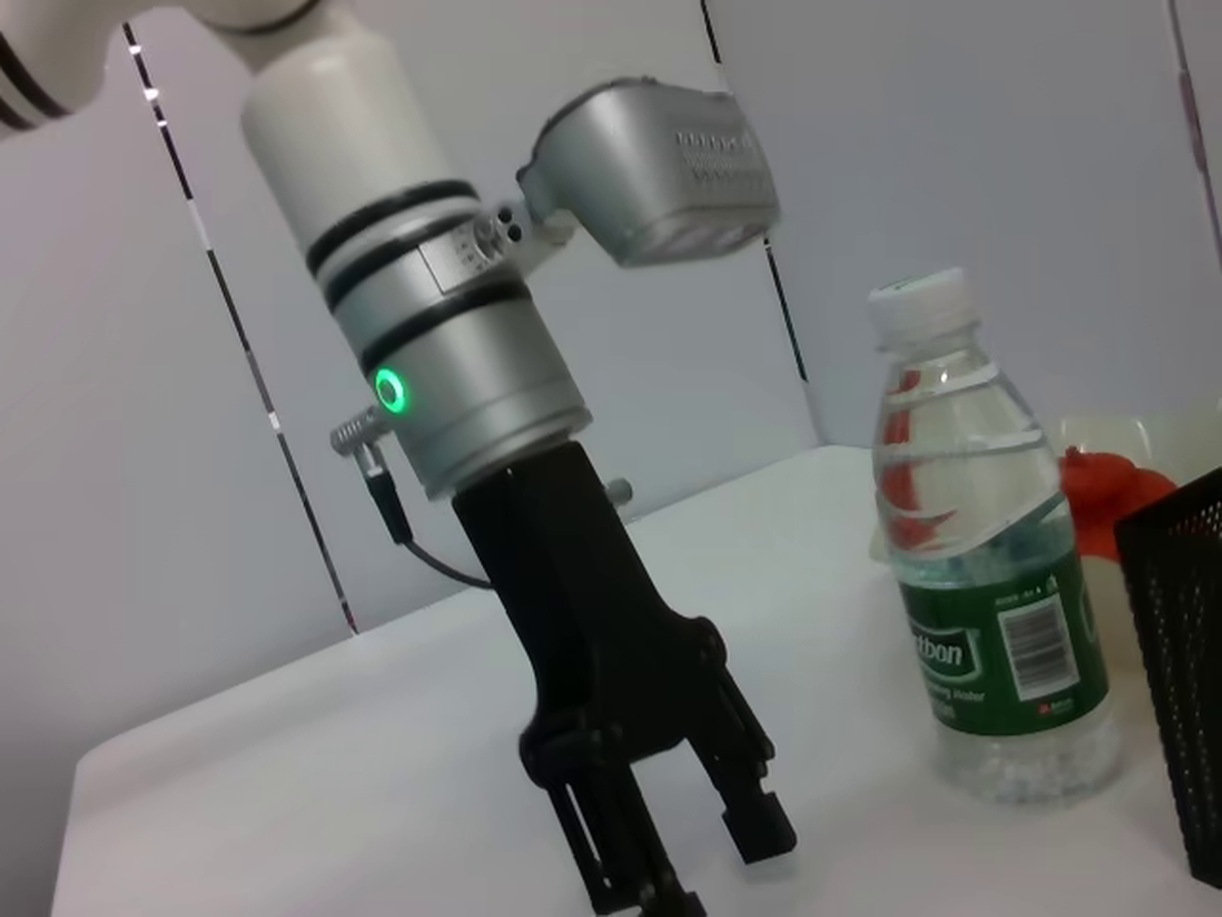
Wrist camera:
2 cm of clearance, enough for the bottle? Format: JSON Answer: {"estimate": false}
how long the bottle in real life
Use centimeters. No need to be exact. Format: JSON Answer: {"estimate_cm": 18}
